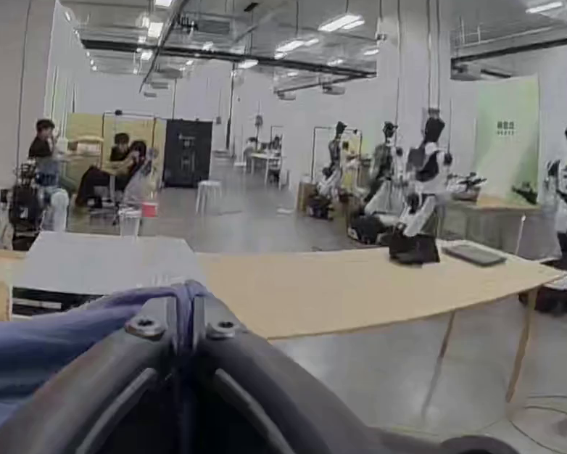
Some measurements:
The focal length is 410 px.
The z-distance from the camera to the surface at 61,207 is 2.29 m.
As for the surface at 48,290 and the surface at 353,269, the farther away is the surface at 353,269.
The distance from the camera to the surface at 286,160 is 7.65 m.
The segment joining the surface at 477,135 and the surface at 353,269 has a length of 3.88 m.
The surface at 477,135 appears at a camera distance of 4.86 m.
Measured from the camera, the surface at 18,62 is 4.61 m away.
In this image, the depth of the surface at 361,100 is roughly 7.23 m.
